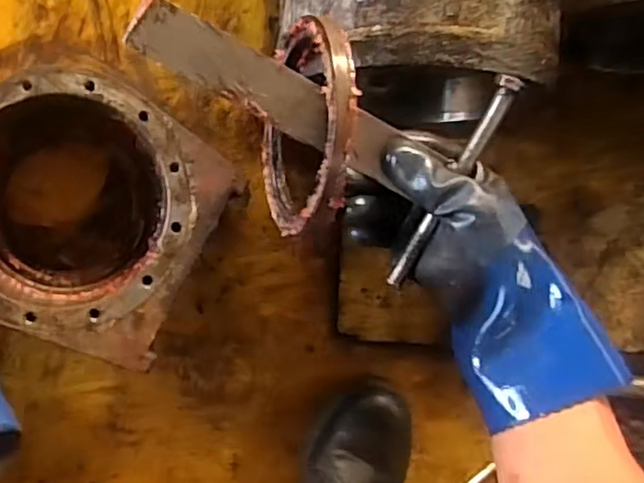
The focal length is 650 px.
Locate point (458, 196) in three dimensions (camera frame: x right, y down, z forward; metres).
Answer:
(0.081, -0.028, 0.411)

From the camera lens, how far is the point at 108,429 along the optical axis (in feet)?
2.03

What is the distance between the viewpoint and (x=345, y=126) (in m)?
0.39

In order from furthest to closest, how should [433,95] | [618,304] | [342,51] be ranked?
1. [618,304]
2. [433,95]
3. [342,51]

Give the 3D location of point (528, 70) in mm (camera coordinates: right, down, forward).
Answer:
(143, -122, 478)

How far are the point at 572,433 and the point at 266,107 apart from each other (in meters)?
0.25

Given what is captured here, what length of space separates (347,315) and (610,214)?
12.67 inches

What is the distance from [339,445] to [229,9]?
1.472 feet

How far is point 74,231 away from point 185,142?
0.16 m

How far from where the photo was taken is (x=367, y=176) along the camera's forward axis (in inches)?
16.77

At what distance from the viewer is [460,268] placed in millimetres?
424

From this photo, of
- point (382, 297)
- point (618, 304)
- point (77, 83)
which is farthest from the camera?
point (618, 304)

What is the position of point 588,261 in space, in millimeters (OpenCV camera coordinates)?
(286, 19, 763)

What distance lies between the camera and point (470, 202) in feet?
1.34

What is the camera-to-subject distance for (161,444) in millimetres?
634

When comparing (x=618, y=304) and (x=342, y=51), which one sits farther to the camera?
(x=618, y=304)

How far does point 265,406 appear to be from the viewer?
0.66 m

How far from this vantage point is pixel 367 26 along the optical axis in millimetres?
468

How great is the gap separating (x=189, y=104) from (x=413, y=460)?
434mm

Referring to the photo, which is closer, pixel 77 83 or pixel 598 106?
pixel 77 83

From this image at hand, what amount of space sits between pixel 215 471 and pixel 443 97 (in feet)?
1.38

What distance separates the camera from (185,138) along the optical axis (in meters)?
0.54

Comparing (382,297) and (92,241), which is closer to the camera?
(92,241)
